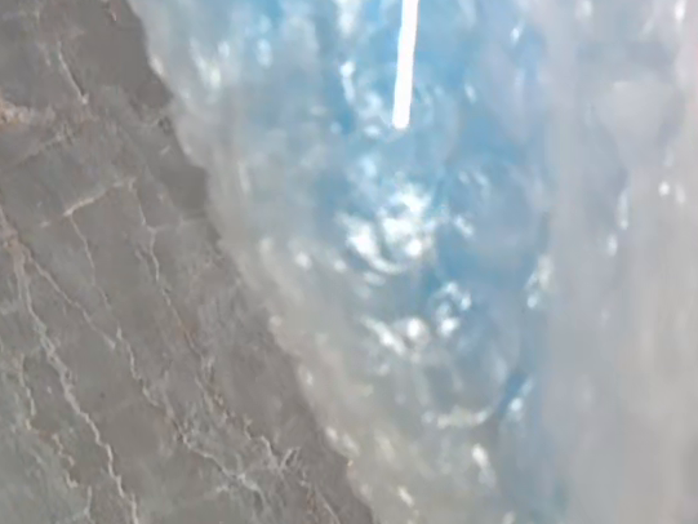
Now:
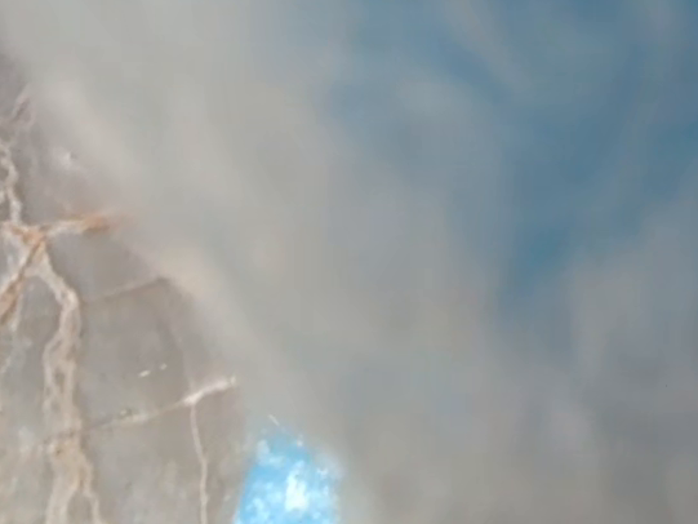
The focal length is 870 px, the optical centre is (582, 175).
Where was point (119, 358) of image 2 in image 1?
[22, 199]
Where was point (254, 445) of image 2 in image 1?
[106, 229]
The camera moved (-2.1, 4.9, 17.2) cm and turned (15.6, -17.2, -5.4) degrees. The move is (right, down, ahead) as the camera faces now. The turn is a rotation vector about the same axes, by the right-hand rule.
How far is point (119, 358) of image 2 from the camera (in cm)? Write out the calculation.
Match in image 1: (22, 199)
Lens distortion: small, but non-square pixels can throw off triangulation
Depth ≈ 13.7 cm
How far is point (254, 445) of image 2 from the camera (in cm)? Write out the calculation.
Match in image 1: (106, 229)
Lens distortion: small, but non-square pixels can throw off triangulation
Depth ≈ 13.2 cm
